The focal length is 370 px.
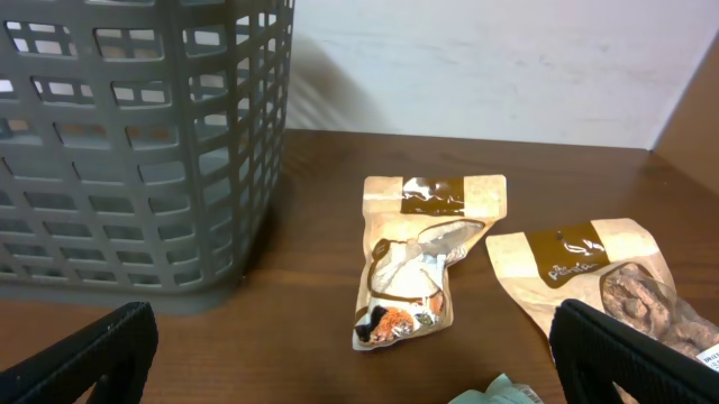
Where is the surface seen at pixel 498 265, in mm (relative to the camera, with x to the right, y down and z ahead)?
(142, 65, 363)

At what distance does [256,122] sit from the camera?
0.884 feet

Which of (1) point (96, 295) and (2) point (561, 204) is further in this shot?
(2) point (561, 204)

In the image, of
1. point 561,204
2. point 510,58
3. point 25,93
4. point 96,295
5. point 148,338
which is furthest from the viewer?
point 510,58

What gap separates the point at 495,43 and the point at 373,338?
0.477m

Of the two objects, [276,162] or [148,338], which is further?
[276,162]

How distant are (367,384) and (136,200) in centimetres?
19.2

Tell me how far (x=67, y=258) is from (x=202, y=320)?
10.4cm

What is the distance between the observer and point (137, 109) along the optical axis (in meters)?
0.173

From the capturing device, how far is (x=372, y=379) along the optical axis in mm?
258

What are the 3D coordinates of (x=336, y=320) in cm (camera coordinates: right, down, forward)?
(-1.6, 9.8, 29.9)

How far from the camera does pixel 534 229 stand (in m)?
0.421

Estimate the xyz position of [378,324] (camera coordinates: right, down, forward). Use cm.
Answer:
(1.7, 9.4, 27.6)

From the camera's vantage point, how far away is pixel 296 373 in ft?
0.849

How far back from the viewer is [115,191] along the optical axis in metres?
0.198

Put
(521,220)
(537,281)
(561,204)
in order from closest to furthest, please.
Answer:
(537,281) → (521,220) → (561,204)

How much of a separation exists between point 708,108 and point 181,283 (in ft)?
2.446

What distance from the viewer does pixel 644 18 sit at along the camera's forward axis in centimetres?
52.7

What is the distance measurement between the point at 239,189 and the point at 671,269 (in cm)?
43.6

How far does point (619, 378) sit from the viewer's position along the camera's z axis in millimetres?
70

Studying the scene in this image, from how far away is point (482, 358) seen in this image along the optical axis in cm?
27.7

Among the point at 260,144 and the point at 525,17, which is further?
the point at 525,17

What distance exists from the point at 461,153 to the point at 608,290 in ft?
1.033
